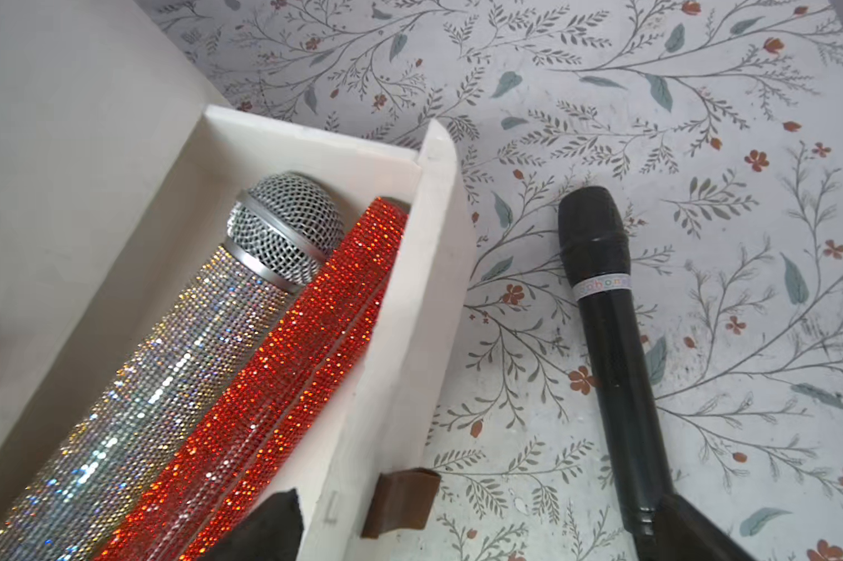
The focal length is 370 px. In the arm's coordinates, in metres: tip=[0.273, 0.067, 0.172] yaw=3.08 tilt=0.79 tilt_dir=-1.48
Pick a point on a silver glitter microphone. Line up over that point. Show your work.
Silver glitter microphone: pixel (179, 371)
Where the gripper would land: (514, 468)
Offset right in the image ~ -0.134 m
Offset up in the image ~ 0.042 m
Image right, in the arm's axes = (cos(yaw), sin(yaw)) = (cos(3.08), sin(3.08)) = (-0.998, 0.062)
Image up, in the arm's axes = (-sin(yaw), cos(yaw)) = (-0.062, -0.998)
Move = offset right * image right + offset up * image up = -0.134 * (-0.998, 0.062) + 0.042 * (-0.062, -0.998) = (0.131, -0.050) m
New position = tip + move = (0.273, 0.067) + (0.131, -0.050) = (0.404, 0.017) m
Distance to move = sqrt(0.131**2 + (-0.050)**2) = 0.140 m
Lined up before moving (within 0.02 m)? 0.140 >= 0.02, so no
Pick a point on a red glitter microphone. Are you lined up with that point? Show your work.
Red glitter microphone: pixel (293, 382)
Where the gripper would land: (514, 468)
Offset right in the image ~ -0.089 m
Offset up in the image ~ 0.039 m
Image right, in the arm's axes = (cos(yaw), sin(yaw)) = (cos(3.08), sin(3.08)) = (-0.998, 0.062)
Image up, in the arm's axes = (-sin(yaw), cos(yaw)) = (-0.062, -0.998)
Move = offset right * image right + offset up * image up = -0.089 * (-0.998, 0.062) + 0.039 * (-0.062, -0.998) = (0.086, -0.044) m
New position = tip + move = (0.273, 0.067) + (0.086, -0.044) = (0.359, 0.023) m
Distance to move = sqrt(0.086**2 + (-0.044)**2) = 0.097 m
Lined up (within 0.02 m)? 0.097 >= 0.02, so no
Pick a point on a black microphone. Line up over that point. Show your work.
Black microphone: pixel (613, 335)
Where the gripper would land: (514, 468)
Offset right in the image ~ 0.065 m
Offset up in the image ~ 0.076 m
Image right, in the arm's axes = (cos(yaw), sin(yaw)) = (cos(3.08), sin(3.08)) = (-0.998, 0.062)
Image up, in the arm's axes = (-sin(yaw), cos(yaw)) = (-0.062, -0.998)
Move = offset right * image right + offset up * image up = 0.065 * (-0.998, 0.062) + 0.076 * (-0.062, -0.998) = (-0.070, -0.072) m
New position = tip + move = (0.273, 0.067) + (-0.070, -0.072) = (0.203, -0.005) m
Distance to move = sqrt((-0.070)**2 + (-0.072)**2) = 0.100 m
Lined up before moving (within 0.02 m)? 0.100 >= 0.02, so no
